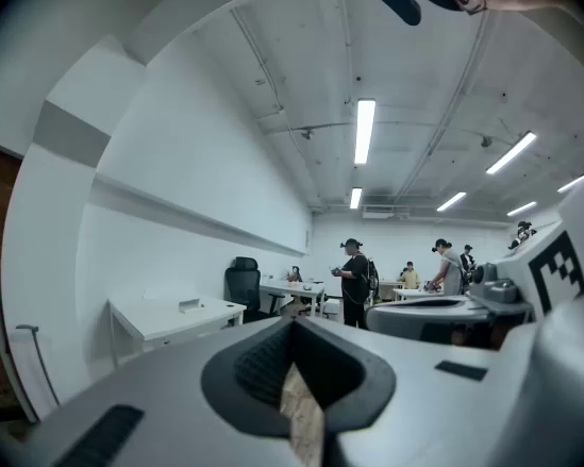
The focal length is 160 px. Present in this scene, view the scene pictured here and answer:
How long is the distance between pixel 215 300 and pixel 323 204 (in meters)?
4.348

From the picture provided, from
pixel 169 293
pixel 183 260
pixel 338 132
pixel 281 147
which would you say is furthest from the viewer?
pixel 281 147

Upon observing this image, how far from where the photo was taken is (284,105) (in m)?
1.857

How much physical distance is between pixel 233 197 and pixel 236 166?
36.9cm

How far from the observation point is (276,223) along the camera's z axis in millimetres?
2752

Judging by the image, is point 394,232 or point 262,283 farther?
point 394,232

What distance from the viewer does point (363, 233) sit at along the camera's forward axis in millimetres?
5076

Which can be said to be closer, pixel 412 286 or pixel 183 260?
pixel 183 260

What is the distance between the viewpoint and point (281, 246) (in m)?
3.146

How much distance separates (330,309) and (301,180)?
2.991 m

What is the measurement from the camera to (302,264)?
15.974 feet

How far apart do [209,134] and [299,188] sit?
3005 mm

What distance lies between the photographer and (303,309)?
11.314ft

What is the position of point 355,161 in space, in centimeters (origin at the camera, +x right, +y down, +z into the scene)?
(104.6, -120.2, 241.4)

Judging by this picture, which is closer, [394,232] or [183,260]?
[183,260]

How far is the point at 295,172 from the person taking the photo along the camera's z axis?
3.489m

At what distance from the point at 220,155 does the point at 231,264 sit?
4.076 feet

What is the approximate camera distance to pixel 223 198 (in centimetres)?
154.6

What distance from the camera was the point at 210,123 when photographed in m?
1.269

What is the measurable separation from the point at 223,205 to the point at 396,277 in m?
5.182

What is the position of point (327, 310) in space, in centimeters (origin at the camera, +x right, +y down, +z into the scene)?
(71.5, 157.3, 304.1)

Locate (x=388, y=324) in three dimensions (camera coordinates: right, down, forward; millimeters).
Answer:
(75, 71, 102)

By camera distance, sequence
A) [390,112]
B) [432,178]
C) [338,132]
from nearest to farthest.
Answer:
1. [390,112]
2. [338,132]
3. [432,178]
